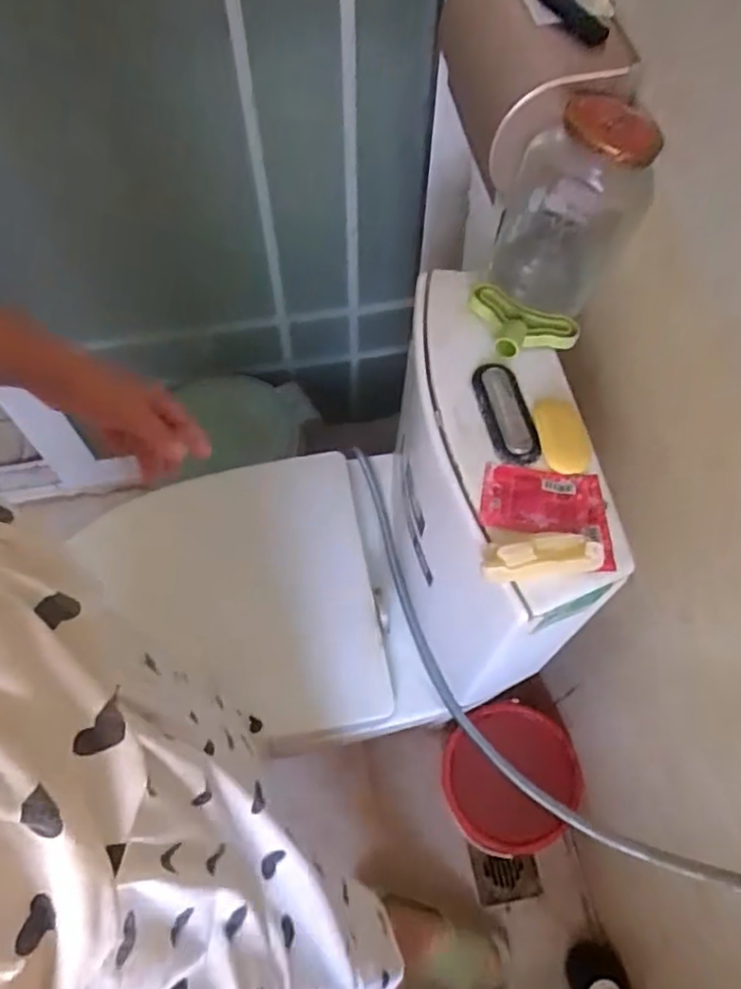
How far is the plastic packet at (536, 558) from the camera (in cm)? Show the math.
Endpoints: (481, 565), (603, 547)
True span ~ 9.8 cm
Apparent span = sqrt((603 - 481)**2 + (565 - 547)**2) = 123 px
Focal length ~ 690 px
Distance = focal length * true span / apparent span = 690 * 9.8 / 123 = 55.0 cm
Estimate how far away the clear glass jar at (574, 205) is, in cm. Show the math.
Endpoints: (626, 100), (523, 306)
True span ~ 20.8 cm
Apparent span = sqrt((626 - 523)**2 + (306 - 100)**2) = 230 px
Distance = focal length * true span / apparent span = 690 * 20.8 / 230 = 62.4 cm
